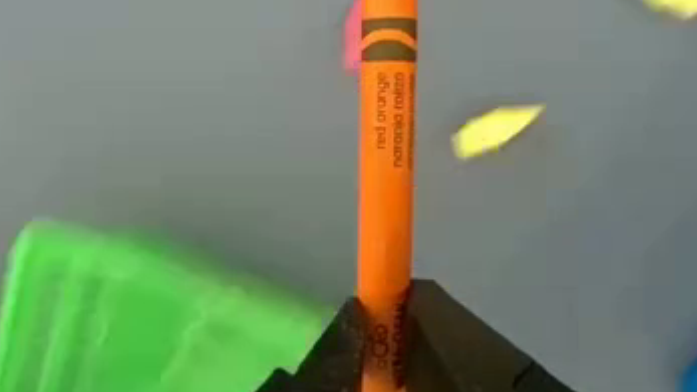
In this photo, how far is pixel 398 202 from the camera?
9.5cm

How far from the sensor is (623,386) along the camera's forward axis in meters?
0.248

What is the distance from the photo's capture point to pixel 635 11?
0.732ft

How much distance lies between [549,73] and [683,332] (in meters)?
0.105

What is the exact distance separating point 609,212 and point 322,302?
0.109 m

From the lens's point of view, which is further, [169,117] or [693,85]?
[169,117]

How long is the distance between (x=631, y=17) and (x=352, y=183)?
0.109 meters

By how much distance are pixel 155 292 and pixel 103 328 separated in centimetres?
2.9

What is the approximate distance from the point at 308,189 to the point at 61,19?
117 millimetres

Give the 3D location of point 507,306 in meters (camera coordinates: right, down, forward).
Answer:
(0.058, 0.041, 0.246)

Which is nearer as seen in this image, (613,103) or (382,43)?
(382,43)

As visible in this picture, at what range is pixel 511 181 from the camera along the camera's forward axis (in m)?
0.238

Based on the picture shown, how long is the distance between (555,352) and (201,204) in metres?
0.145

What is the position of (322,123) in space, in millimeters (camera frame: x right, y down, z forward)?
(-10, -27, 241)

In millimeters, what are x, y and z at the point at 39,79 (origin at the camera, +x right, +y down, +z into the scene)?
(-124, -47, 250)

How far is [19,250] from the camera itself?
0.655 ft

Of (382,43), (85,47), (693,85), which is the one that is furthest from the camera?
(85,47)

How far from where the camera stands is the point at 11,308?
20.5 cm

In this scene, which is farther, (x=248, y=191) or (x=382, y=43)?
(x=248, y=191)

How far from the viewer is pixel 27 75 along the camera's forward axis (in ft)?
0.822

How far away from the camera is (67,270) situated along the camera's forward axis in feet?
0.745

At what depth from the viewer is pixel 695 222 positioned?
23.4 cm

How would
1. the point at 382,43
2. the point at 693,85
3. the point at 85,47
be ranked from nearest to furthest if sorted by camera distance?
1. the point at 382,43
2. the point at 693,85
3. the point at 85,47
